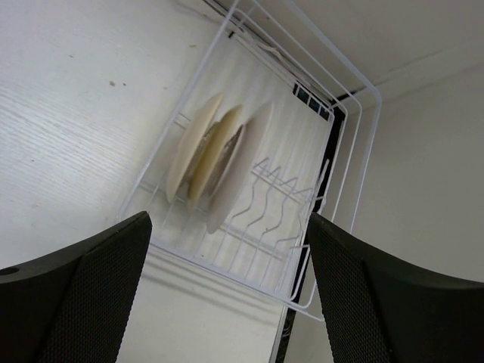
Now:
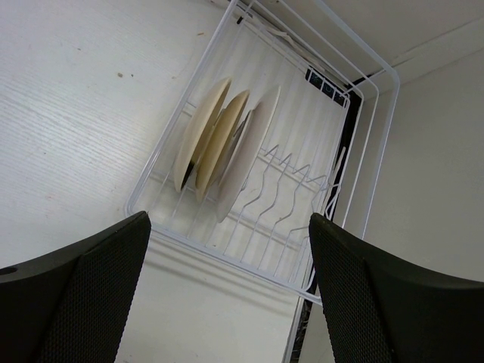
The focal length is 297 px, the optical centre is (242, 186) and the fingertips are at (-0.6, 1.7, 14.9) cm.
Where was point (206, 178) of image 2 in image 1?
[200, 189]
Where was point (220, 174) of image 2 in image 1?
[212, 185]
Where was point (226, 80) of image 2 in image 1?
[220, 95]
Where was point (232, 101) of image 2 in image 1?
[226, 116]
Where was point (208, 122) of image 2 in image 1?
[203, 136]
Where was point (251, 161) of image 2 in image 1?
[246, 174]
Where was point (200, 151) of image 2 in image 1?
[193, 163]
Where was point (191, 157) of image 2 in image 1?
[186, 169]
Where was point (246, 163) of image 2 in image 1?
[240, 176]
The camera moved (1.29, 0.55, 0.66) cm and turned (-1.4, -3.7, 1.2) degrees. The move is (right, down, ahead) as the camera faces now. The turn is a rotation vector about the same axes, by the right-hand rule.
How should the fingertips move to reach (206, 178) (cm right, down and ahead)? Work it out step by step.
Same point in image 1: (200, 189)
Lens distortion: small
With the camera's turn undone = (200, 189) rotated by (1.4, 3.7, -1.2) degrees = (219, 182)
Parallax in x = 219 - 206 = 13 px
Pixels from centre = 219 - 242 = -23 px
Depth = (focal length · move right - pixels from centre · move ahead) / parallax = (297 · 1.29 - (-23) · 0.66) / 13 = (383.13 - (-15.18)) / 13 = 398.31 / 13 = 30.6 cm
Right of the camera ≈ -3.6 cm
Down from the camera ≈ -0.7 cm
Offset = (right, down, depth) - fingertips = (-3.6, -0.7, 30.6) - (-0.6, 1.7, 14.9) = (-3.0, -2.4, 15.7) cm
Is that point where the fingertips would close? no
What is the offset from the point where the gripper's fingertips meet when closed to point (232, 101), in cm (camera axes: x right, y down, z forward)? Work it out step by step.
Same point in image 1: (226, 116)
Lens distortion: small
With the camera's turn undone = (226, 116) rotated by (1.4, 3.7, -1.2) degrees = (244, 109)
Parallax in x = 244 - 232 = 12 px
Pixels from centre = 244 - 242 = 2 px
Depth = (focal length · move right - pixels from centre · move ahead) / parallax = (297 · 1.29 - 2 · 0.66) / 12 = (383.13 - 1.32) / 12 = 381.81 / 12 = 31.8 cm
Right of the camera = (x - centre x) · depth / focal length = (232 - 242) · 31.8 / 297 = -1.1 cm
Down from the camera = (y - centre y) · depth / focal length = (101 - 186) · 31.8 / 297 = -9.1 cm
Offset = (right, down, depth) - fingertips = (-1.1, -9.1, 31.8) - (-0.6, 1.7, 14.9) = (-0.5, -10.8, 16.9) cm
Is that point where the fingertips would close? no
